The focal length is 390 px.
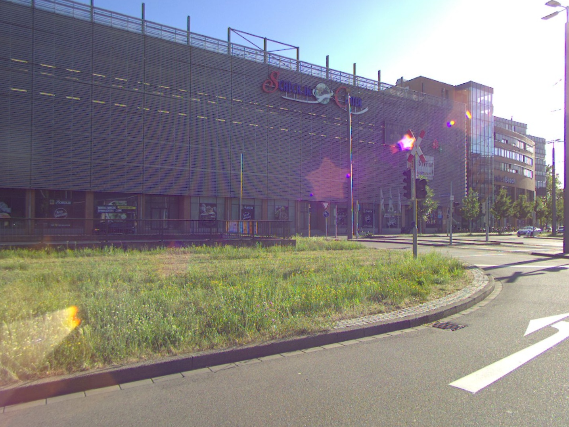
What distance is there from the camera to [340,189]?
59.3 meters

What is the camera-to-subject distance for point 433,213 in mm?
71309

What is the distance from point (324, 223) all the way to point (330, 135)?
12379 millimetres

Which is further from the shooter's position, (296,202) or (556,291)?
(296,202)

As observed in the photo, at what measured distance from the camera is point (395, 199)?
6264cm

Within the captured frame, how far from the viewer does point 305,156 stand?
5543 cm

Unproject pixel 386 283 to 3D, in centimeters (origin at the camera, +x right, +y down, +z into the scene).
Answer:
(207, 136, 804)

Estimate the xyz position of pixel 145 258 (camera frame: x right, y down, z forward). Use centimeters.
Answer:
(-476, 149, 1321)

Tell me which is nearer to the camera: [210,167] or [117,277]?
[117,277]

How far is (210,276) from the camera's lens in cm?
880

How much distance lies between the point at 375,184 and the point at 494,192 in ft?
74.4

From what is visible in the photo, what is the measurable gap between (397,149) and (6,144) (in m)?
54.2

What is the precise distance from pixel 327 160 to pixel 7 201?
130 ft

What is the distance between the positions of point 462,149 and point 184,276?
75927 mm

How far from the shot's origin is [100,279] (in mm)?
8256

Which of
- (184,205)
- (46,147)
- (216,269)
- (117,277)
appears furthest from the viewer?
(184,205)

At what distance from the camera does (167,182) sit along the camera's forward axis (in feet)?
147

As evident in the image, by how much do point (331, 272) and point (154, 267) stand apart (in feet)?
16.1

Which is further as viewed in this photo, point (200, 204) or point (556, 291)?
point (200, 204)

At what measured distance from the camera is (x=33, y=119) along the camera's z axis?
124 feet

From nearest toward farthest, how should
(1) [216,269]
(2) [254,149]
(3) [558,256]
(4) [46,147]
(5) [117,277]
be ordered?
(5) [117,277] → (1) [216,269] → (3) [558,256] → (4) [46,147] → (2) [254,149]

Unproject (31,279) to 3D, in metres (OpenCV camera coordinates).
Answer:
(-5.28, 1.32, 7.97)

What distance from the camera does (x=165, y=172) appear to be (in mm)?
44526
